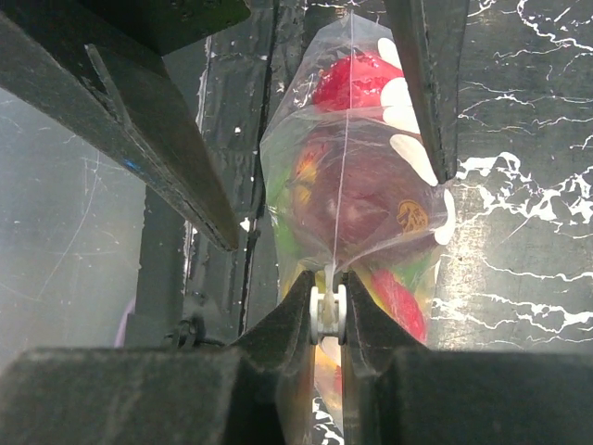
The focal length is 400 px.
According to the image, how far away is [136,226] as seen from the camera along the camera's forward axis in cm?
44.6

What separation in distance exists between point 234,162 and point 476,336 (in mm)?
290

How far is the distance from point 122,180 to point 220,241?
1.148 feet

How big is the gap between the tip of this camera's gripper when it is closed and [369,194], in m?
0.04

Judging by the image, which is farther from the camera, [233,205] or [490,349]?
[233,205]

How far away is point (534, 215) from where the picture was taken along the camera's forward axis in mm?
343

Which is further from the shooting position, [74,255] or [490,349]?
[74,255]

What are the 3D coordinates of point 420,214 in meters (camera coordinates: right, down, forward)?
(0.053, -0.003, 0.168)

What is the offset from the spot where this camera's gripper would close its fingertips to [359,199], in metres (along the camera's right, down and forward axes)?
(0.014, -0.030, 0.015)

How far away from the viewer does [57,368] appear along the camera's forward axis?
0.114 feet

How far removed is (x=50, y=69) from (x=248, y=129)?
12.74 inches

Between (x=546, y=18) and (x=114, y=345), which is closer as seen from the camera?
(x=546, y=18)

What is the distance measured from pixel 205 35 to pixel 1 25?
7.5cm

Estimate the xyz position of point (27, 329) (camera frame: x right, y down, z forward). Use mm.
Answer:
(-305, 122, 483)

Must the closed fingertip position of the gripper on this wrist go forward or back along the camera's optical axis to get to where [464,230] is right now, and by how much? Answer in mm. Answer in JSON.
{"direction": "forward", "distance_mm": 210}

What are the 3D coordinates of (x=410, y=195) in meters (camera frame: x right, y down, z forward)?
(0.049, -0.012, 0.169)

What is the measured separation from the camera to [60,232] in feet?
1.54

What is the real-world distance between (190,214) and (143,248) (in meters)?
0.34

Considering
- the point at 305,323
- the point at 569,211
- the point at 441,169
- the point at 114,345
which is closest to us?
the point at 305,323

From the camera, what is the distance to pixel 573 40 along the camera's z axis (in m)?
0.34

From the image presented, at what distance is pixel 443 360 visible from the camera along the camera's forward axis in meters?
0.03

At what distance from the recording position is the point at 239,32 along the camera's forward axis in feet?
1.38

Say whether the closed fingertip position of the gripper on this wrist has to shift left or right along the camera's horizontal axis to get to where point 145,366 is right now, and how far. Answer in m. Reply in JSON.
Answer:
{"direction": "left", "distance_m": 0.025}

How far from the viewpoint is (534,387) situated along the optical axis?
30mm

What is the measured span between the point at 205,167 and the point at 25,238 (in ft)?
1.43

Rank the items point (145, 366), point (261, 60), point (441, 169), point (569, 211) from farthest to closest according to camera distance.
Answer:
point (261, 60) → point (569, 211) → point (441, 169) → point (145, 366)

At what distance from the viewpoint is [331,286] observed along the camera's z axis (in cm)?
13.4
